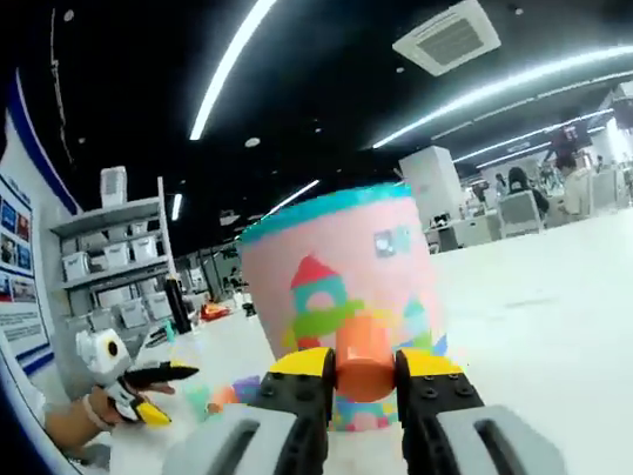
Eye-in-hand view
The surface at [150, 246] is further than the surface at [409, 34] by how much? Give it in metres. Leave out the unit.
0.57
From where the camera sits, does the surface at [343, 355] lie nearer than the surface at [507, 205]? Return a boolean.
true
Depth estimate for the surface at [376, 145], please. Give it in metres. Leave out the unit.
4.35
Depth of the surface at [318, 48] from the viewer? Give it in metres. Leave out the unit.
1.85
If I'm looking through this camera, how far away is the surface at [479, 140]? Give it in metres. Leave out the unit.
4.44
